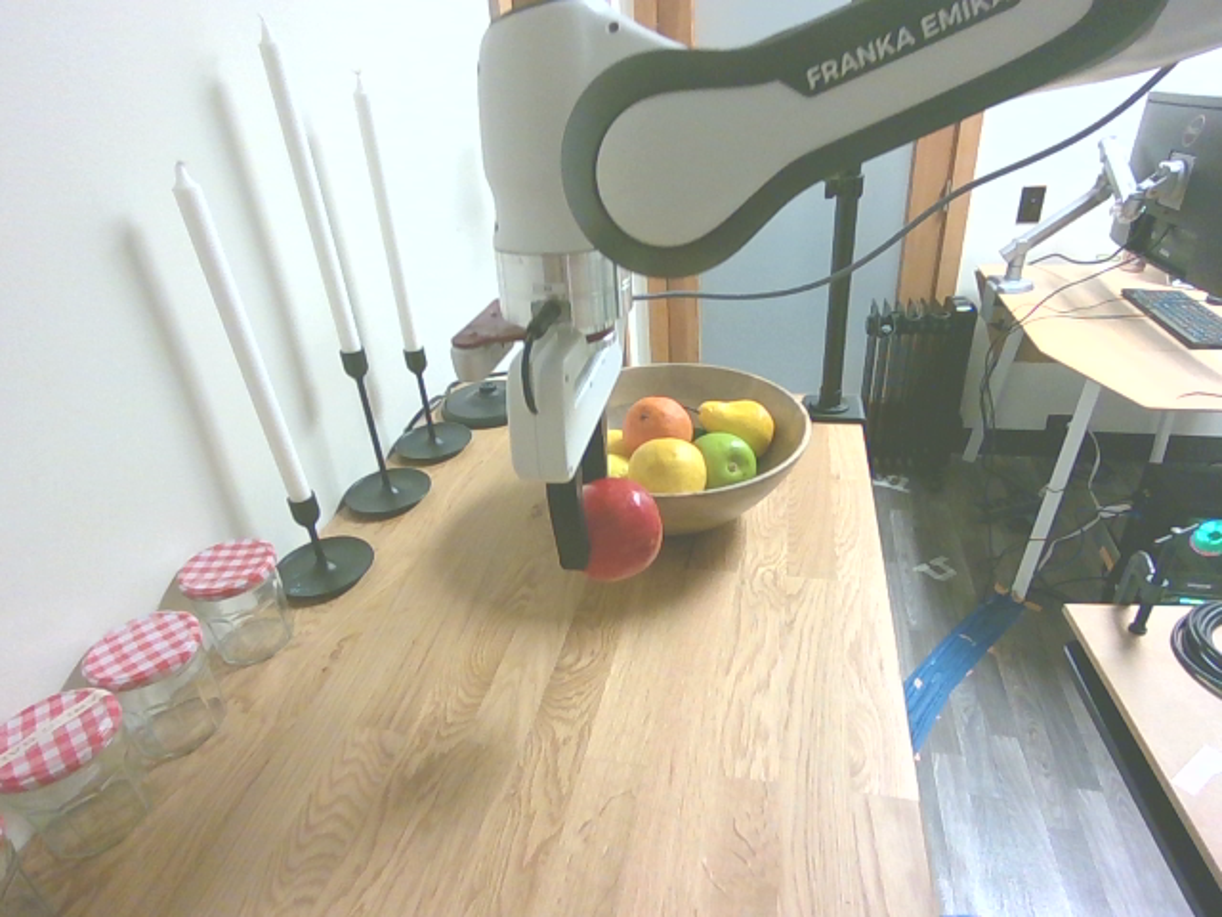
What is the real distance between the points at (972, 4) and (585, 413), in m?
0.290
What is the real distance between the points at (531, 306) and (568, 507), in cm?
14.1
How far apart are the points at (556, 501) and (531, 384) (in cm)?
12.1
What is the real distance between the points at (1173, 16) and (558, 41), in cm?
28.0
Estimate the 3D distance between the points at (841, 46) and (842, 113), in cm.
2.5
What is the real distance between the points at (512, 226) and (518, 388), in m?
0.101
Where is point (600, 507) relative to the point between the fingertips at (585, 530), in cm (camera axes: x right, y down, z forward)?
1.2, -1.6, 2.5
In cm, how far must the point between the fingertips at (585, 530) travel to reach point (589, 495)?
3.4
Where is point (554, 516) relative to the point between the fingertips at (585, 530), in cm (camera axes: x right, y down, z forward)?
-2.0, -1.5, -5.6
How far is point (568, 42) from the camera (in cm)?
40.0
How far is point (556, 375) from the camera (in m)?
0.427
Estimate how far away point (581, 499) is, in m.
0.516
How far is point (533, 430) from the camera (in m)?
0.436
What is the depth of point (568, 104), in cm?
41.0
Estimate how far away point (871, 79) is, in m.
0.311
